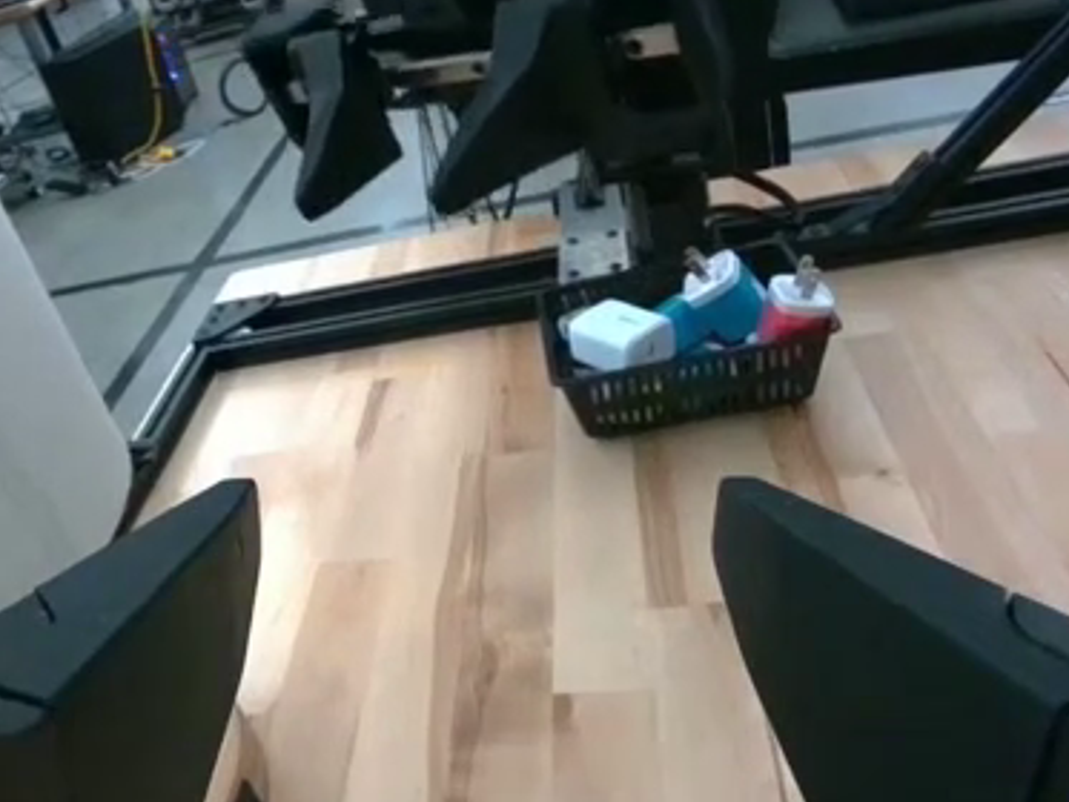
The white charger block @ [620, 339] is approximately 56mm in width.
